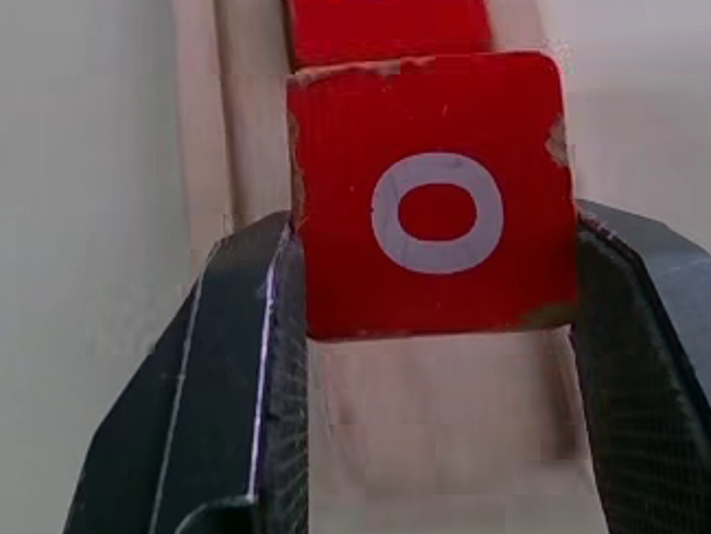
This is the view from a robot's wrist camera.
Using depth, how far is the surface at <418, 66> from the surface at <90, 318>?
=> around 6.5 cm
What's the z-distance of the surface at <418, 66> from the camera?
=> around 9.8 cm
Give the 3D distance separating the surface at <298, 519> and the surface at <388, 388>.
=> around 5.1 cm
